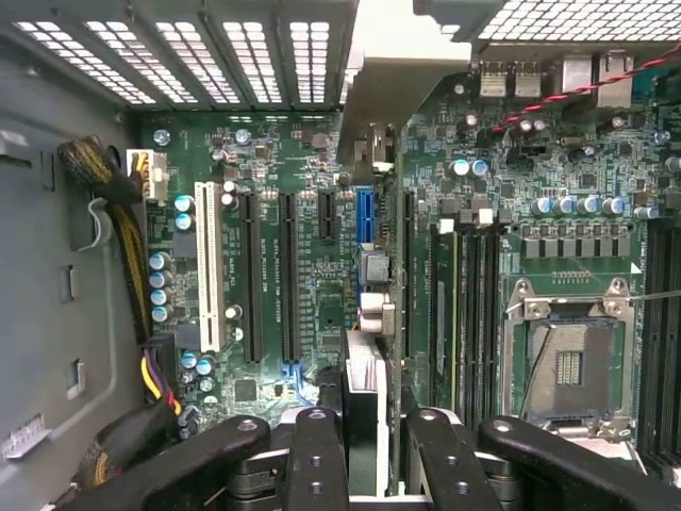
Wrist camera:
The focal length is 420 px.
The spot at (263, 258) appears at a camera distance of 223 mm.
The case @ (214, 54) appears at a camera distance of 146 mm.
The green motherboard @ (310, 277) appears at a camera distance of 225 mm.
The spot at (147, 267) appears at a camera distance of 216 mm.
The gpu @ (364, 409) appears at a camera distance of 117 mm.
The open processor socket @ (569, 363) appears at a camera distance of 237 mm.
